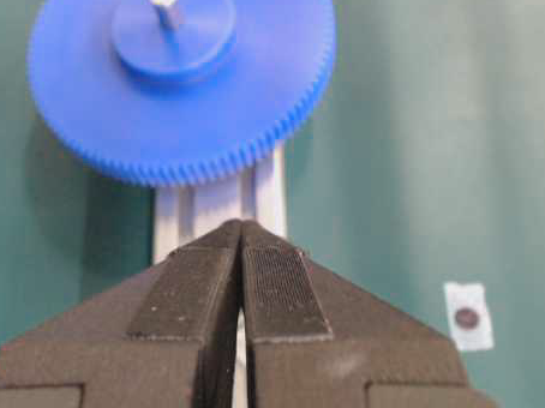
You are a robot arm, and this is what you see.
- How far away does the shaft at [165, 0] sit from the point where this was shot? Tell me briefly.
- Somewhere near 14.1 inches.
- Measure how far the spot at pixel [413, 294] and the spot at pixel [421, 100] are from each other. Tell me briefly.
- Best guess: 4.4 inches.
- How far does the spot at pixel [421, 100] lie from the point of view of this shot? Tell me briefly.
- It's roughly 16.5 inches from the lens.
